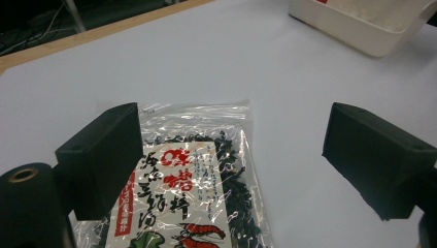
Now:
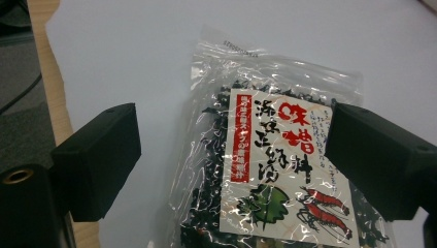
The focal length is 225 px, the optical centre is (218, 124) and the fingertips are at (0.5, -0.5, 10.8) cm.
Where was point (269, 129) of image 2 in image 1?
[151, 178]
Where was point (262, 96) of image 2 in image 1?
[146, 150]
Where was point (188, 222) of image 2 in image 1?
out of view
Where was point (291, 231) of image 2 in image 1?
out of view
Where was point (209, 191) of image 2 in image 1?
out of view
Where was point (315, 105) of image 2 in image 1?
[198, 144]
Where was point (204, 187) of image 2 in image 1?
out of view
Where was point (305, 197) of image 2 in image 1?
[181, 233]
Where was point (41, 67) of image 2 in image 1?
out of view
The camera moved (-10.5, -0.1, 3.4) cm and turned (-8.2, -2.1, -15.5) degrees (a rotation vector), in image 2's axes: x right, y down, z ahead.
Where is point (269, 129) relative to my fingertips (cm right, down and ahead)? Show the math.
In image 1: (151, 178)
Lens distortion: small
Without the rotation = (151, 178) rotated by (8.2, 2.1, 15.5) degrees = (154, 127)
Disparity in x = 154 - 269 = -115 px
Pixels from centre = 154 - 218 = -64 px
Depth = (focal length * move right - pixels from centre * move ahead) / disparity = (225 * (-10.5) - (-64) * 3.4) / (-115) = (-2362.5 - (-217.6)) / (-115) = -2144.9 / (-115) = 18.7 cm
Right of the camera = (x - centre x) * depth / focal length = (269 - 218) * 18.7 / 225 = 4.2 cm
Down from the camera = (y - centre y) * depth / focal length = (129 - 124) * 18.7 / 225 = 0.4 cm
Offset = (right, down, depth) - fingertips = (4.2, 0.4, 18.7) - (0.5, -0.5, 10.8) = (3.7, 0.9, 7.9) cm
Is that point where the fingertips would close? no
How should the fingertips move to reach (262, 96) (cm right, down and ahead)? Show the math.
In image 1: (146, 150)
Lens distortion: small
Without the rotation = (146, 150) rotated by (8.2, 2.1, 15.5) degrees = (155, 99)
Disparity in x = 155 - 262 = -107 px
Pixels from centre = 155 - 218 = -63 px
Depth = (focal length * move right - pixels from centre * move ahead) / disparity = (225 * (-10.5) - (-63) * 3.4) / (-107) = (-2362.5 - (-214.2)) / (-107) = -2148.3 / (-107) = 20.1 cm
Right of the camera = (x - centre x) * depth / focal length = (262 - 218) * 20.1 / 225 = 3.9 cm
Down from the camera = (y - centre y) * depth / focal length = (96 - 124) * 20.1 / 225 = -2.5 cm
Offset = (right, down, depth) - fingertips = (3.9, -2.5, 20.1) - (0.5, -0.5, 10.8) = (3.4, -2.0, 9.3) cm
Is that point where the fingertips would close? no
